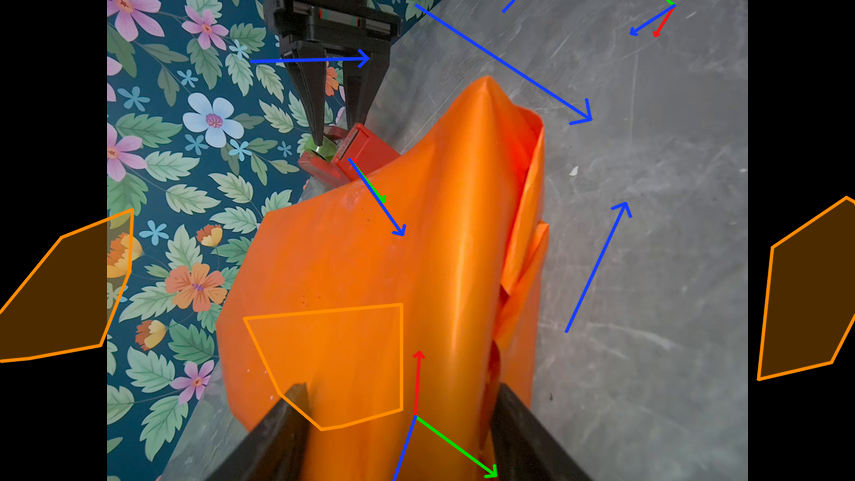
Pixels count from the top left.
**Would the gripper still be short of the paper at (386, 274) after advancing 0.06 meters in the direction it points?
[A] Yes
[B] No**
[B]

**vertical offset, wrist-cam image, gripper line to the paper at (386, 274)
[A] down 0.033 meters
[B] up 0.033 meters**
[B]

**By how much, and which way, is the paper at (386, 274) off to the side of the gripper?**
Left 0.005 meters

